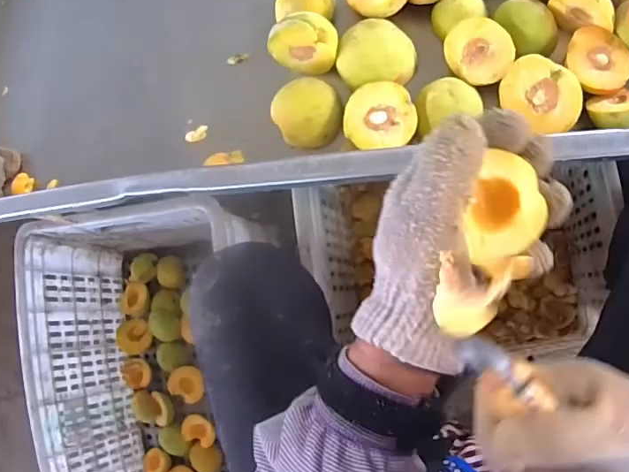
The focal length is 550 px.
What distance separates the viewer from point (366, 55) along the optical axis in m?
0.442

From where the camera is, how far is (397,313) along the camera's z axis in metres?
0.259

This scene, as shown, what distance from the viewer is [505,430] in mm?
206

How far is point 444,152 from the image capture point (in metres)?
0.258

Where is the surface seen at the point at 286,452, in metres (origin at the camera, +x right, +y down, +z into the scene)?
(-0.018, 0.116, 0.275)

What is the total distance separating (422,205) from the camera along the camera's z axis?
0.835 ft

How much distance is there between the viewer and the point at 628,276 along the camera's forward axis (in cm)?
42.0

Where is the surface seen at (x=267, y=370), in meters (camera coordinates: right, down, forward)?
(-0.037, 0.102, 0.403)

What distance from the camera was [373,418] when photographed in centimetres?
26.7

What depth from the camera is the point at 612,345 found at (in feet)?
1.322

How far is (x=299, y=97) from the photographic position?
0.467m
